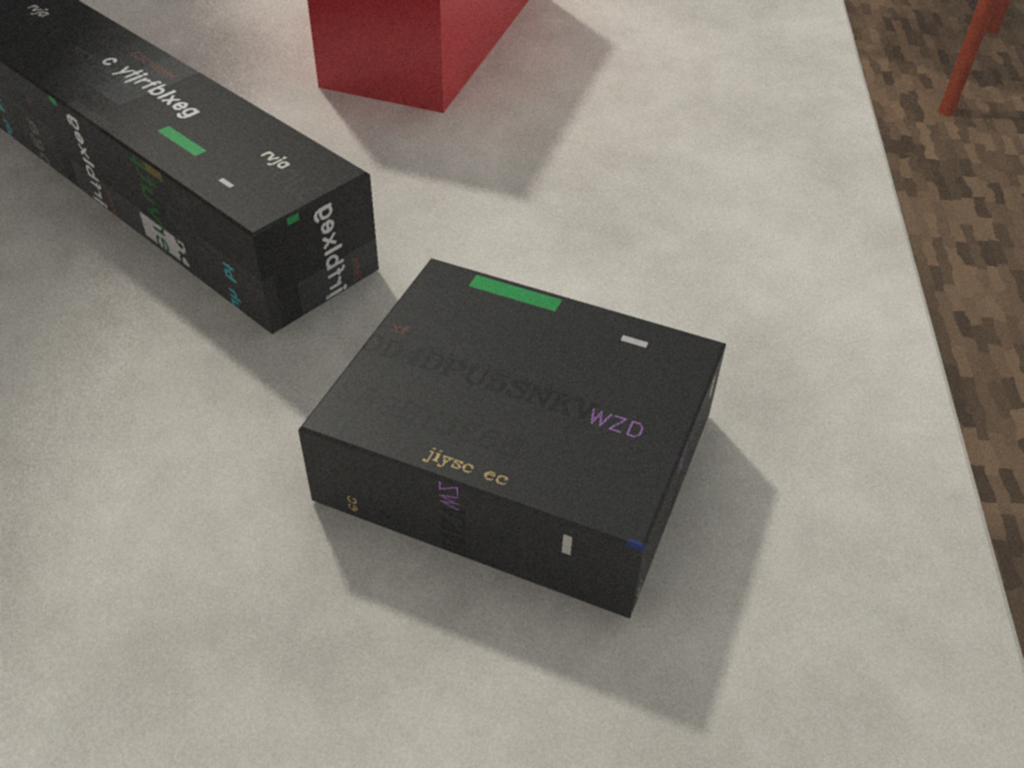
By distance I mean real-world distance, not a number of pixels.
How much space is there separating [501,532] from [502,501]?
0.45 inches

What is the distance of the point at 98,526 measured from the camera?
0.246 meters

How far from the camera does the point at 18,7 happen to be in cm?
35.7

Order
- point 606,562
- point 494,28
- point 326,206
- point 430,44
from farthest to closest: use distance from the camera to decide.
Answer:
point 494,28, point 430,44, point 326,206, point 606,562

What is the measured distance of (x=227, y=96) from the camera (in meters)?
0.318

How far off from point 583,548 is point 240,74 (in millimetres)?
273

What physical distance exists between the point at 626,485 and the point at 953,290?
139.3 cm

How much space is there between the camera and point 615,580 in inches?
8.75

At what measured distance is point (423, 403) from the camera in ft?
0.782

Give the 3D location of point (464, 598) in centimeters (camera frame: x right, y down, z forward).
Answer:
(-1.1, 5.0, 23.4)

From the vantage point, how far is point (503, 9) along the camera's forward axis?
422 millimetres

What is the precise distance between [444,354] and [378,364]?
0.055 feet

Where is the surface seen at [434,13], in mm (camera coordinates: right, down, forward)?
(-28, -132, 356)

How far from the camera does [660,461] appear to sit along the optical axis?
228mm

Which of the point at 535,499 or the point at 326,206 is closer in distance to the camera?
the point at 535,499

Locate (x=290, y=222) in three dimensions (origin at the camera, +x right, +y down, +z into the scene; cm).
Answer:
(-6.1, -4.5, 27.6)

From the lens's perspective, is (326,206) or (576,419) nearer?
(576,419)

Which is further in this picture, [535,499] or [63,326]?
[63,326]

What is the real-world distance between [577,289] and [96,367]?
0.144 m

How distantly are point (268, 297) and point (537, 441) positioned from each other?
0.100 meters

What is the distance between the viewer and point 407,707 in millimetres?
215

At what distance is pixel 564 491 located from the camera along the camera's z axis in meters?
0.221

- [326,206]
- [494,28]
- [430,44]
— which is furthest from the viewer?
[494,28]
